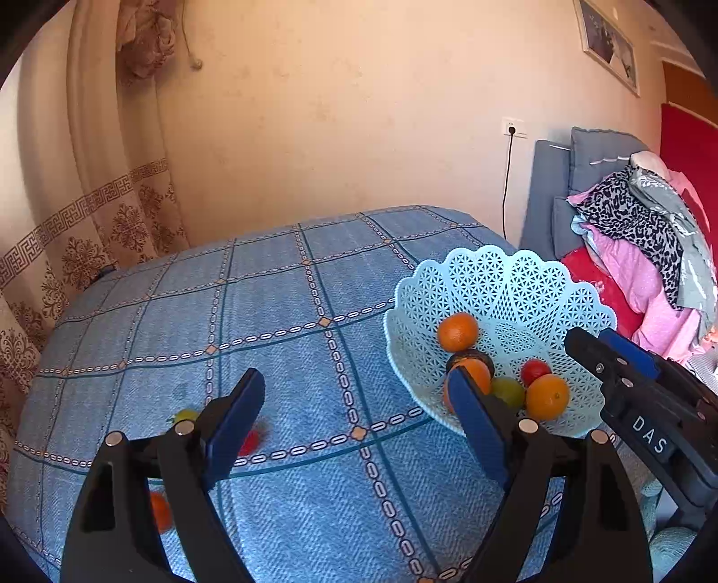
> Q: distance between the spot at (383,441) and the spot at (294,405)? In cm, please.
7.8
> Camera-to-spot at (383,441) range? In cm, please.
18.6
> How distant is the spot at (146,401) from the spot at (299,87)? In cm, please.
104.1
> Estimate how far from the lens the spot at (294,405) is. In cm, please.
21.2
> If I drew a straight line from the spot at (413,151) to the spot at (180,275), how long would it be? In cm, please.
100.6
> I want to know how far the spot at (413,151) is from the camera. In cm, please.
102.0
